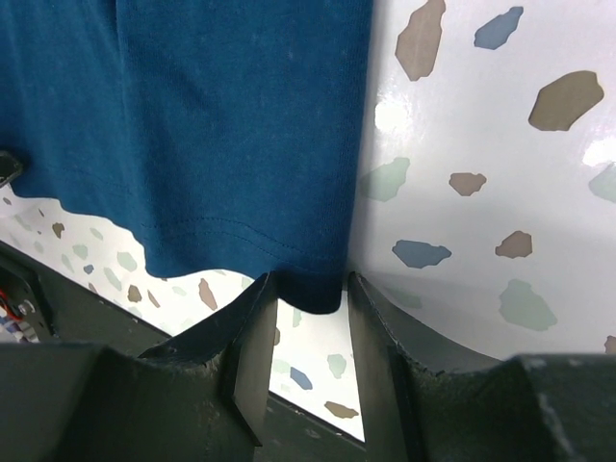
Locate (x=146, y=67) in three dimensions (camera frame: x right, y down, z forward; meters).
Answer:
(-0.064, -0.064, 0.143)

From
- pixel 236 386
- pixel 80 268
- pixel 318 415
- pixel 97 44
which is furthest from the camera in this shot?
pixel 80 268

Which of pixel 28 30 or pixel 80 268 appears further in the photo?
pixel 80 268

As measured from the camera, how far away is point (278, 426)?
0.766ft

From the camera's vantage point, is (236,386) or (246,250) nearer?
(236,386)

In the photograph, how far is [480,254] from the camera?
0.397 ft

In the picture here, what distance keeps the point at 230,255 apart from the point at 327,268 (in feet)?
0.164

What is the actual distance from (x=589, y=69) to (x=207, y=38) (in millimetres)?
113

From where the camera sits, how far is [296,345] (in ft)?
0.621

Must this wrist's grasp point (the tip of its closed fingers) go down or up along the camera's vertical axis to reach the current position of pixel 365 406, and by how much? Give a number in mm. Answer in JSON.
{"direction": "down", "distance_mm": 29}

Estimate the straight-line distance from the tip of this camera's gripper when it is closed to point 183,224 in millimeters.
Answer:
67

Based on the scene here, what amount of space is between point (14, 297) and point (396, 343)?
0.405 metres

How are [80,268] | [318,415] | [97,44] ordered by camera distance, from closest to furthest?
[97,44] < [318,415] < [80,268]

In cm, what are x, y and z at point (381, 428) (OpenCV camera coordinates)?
(1.4, 4.0, 7.9)

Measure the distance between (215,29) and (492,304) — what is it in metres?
0.131

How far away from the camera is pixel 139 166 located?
0.526 feet

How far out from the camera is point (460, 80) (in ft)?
0.332

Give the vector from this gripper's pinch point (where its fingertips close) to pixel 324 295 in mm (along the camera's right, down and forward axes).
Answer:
(5, 6, 2)

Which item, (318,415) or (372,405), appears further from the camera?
(318,415)

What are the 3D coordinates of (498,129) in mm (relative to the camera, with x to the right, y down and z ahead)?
(50, -29, 102)

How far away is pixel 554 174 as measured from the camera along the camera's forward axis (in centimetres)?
10.1

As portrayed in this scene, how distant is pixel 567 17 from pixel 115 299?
0.944ft

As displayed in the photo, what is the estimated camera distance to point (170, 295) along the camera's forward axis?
0.227 metres

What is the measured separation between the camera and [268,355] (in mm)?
120

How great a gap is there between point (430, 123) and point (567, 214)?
0.148ft

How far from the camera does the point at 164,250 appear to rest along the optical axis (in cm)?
17.4

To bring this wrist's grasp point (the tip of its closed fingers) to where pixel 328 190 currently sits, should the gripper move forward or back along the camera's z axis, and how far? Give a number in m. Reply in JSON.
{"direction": "back", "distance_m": 0.018}
